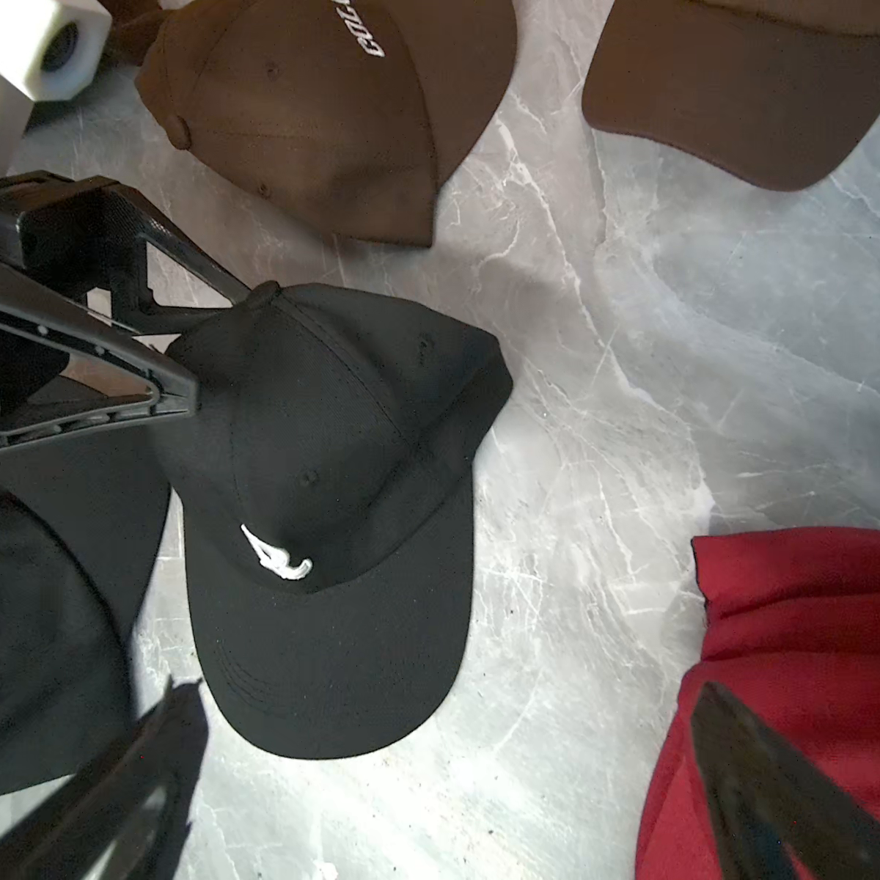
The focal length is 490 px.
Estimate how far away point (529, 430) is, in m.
0.279
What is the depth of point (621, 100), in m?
0.284
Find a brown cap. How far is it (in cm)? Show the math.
Position in the image: (332, 102)
Edge pixels: (159, 122), (487, 122)
Apparent size = 487 - 159 = 328 px
Actual size ~ 19.5 cm
Depth = focal length * actual size / apparent size = 490 * 19.5 / 328 = 29.1 cm
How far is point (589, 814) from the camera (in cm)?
23.5
